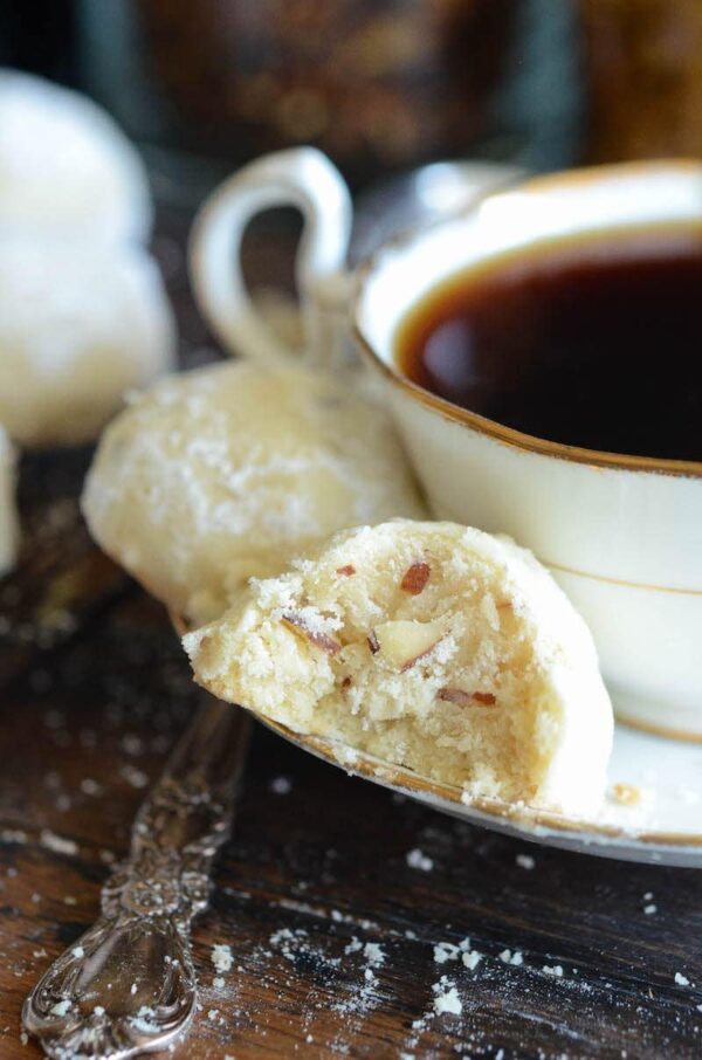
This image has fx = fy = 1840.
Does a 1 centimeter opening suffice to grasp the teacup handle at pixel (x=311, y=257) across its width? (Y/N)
N

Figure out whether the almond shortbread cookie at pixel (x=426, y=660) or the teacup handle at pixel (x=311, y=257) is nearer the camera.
almond shortbread cookie

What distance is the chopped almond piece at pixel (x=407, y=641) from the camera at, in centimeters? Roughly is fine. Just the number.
18

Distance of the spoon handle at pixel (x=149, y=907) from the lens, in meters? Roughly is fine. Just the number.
0.19

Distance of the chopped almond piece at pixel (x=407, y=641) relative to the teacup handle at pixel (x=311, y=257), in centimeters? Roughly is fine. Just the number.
8

